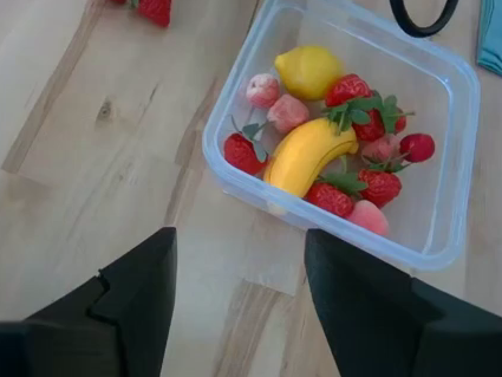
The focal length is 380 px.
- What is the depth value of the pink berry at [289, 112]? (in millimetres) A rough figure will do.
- That's 288 mm.
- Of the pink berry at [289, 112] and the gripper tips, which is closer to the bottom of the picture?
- The gripper tips are nearer the bottom of the picture than the pink berry at [289, 112].
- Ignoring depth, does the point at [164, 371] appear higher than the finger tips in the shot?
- No.
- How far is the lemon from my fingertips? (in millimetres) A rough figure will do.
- 218 mm, roughly.
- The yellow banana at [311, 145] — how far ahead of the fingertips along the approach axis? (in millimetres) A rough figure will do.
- That'd be 165 mm.
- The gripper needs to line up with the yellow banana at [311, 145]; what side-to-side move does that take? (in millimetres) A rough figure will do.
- From here, 62 mm to the right.
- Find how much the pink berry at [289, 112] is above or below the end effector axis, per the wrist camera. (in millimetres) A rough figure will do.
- About 3 mm up.
